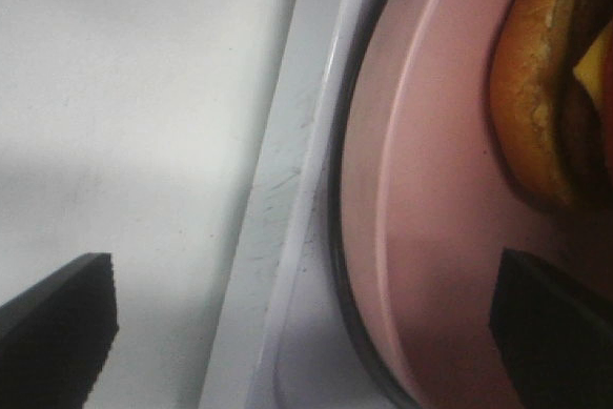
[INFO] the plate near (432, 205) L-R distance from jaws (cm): right: 4.9
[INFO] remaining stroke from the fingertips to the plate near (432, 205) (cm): 7.5
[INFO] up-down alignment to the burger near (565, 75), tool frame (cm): up: 3.3
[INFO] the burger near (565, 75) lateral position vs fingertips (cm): right: 8.9
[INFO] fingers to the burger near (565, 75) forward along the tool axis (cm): 7.3
